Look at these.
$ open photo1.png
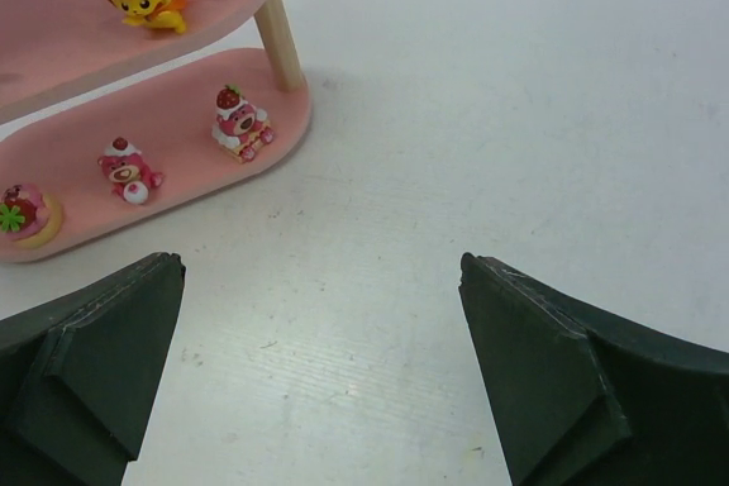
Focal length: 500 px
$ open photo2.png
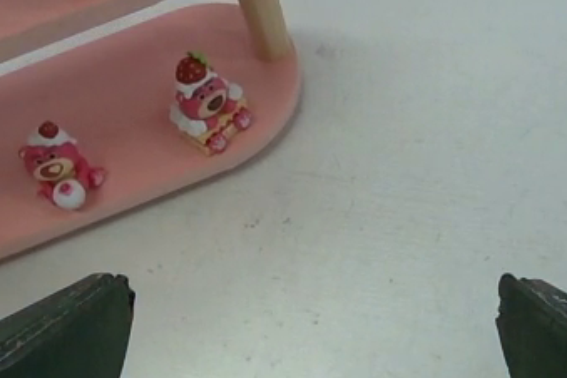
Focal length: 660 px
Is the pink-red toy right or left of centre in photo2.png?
left

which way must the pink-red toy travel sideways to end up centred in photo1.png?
right

